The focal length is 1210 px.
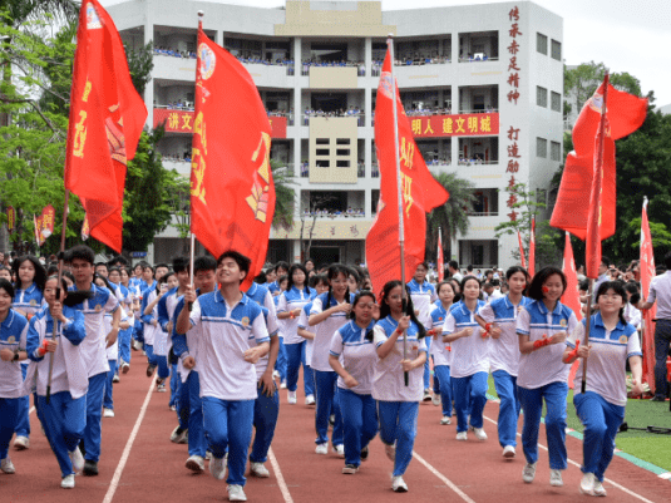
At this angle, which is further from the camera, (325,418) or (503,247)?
(503,247)

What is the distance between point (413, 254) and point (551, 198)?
2134 inches

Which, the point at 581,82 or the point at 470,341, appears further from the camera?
the point at 581,82

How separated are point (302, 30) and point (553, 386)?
53701 millimetres

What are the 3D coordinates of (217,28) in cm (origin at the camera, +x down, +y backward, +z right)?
(-1101, -6014, -584)

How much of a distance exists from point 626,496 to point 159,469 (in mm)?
3874

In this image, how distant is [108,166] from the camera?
985 cm

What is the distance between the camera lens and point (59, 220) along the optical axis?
29.5 meters

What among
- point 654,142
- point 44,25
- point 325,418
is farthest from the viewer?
point 654,142

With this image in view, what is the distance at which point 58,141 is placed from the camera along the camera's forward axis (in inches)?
1143

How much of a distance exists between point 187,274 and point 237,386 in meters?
1.39

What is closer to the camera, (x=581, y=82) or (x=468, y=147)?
(x=468, y=147)

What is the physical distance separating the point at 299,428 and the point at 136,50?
39706mm

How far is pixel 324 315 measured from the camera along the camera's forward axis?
10988 millimetres

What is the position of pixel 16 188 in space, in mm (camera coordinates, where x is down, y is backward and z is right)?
(-1463, -27386, -7319)

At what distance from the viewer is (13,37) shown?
2665 cm

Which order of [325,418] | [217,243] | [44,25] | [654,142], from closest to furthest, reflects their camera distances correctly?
1. [217,243]
2. [325,418]
3. [44,25]
4. [654,142]

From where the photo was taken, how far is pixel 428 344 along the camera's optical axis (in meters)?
15.7

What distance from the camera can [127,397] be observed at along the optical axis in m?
16.7

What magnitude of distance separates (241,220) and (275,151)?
178ft

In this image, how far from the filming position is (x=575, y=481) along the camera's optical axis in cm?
1047

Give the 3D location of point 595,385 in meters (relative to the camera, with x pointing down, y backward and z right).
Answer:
(1.02, -9.31, 1.94)

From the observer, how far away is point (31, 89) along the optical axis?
29.6 m
